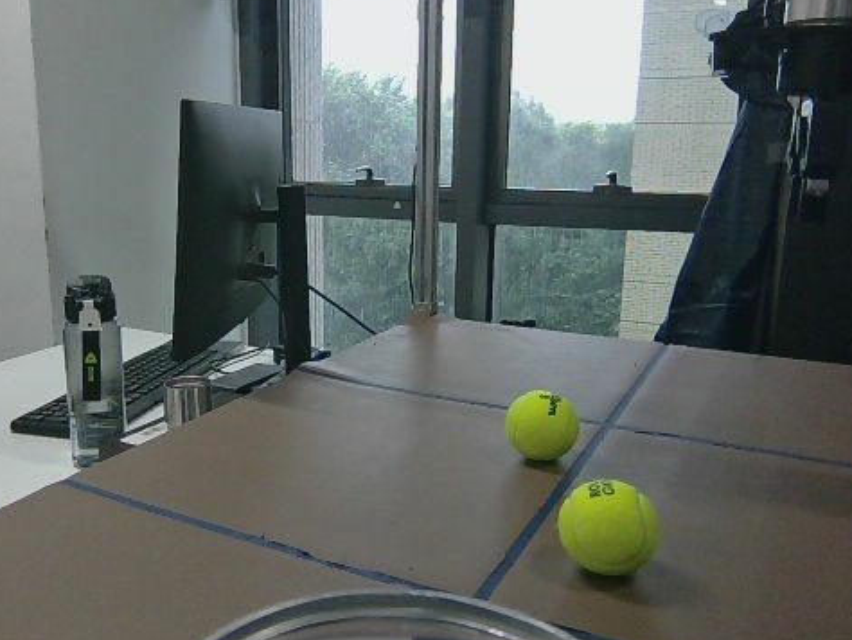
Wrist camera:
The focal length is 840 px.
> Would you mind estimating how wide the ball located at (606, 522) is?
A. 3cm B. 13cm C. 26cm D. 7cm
D.
